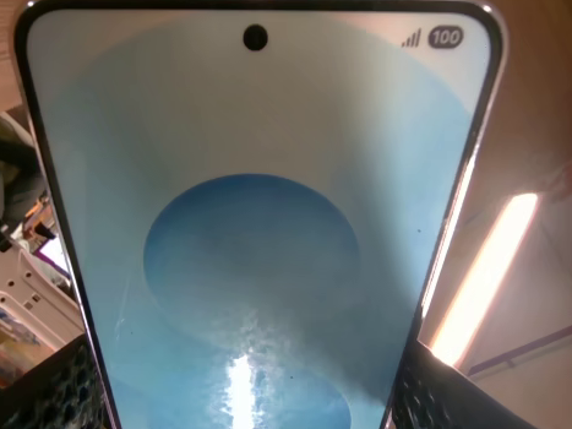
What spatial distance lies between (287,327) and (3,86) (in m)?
0.60

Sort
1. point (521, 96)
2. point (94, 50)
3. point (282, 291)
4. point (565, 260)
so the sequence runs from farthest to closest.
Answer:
point (565, 260), point (521, 96), point (282, 291), point (94, 50)

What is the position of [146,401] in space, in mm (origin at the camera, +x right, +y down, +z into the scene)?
(-32, 43, 88)

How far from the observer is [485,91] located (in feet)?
0.21

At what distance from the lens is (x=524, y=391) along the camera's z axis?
2.67 meters

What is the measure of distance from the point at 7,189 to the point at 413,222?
1761mm

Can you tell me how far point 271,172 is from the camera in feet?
0.22

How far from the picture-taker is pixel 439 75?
6.3 centimetres

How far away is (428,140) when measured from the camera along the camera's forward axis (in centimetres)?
6.7

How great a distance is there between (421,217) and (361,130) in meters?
0.02

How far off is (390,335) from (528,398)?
10.448ft

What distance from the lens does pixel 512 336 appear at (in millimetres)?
2782

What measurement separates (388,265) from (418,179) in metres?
0.02

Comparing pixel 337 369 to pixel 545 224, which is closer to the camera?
pixel 337 369

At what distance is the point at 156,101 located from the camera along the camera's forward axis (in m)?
0.06

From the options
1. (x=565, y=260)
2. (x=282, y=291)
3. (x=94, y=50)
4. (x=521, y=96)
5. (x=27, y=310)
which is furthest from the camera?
(x=565, y=260)

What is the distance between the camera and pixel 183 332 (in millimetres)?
82

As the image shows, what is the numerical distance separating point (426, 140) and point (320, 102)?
1.9 cm

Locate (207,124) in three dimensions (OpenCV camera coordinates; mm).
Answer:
(-13, -15, 64)

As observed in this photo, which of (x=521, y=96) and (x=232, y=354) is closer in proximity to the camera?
(x=232, y=354)

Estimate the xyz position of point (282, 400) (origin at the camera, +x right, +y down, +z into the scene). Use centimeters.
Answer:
(-0.1, 4.3, 9.3)

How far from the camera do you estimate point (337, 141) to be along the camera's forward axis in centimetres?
6.7
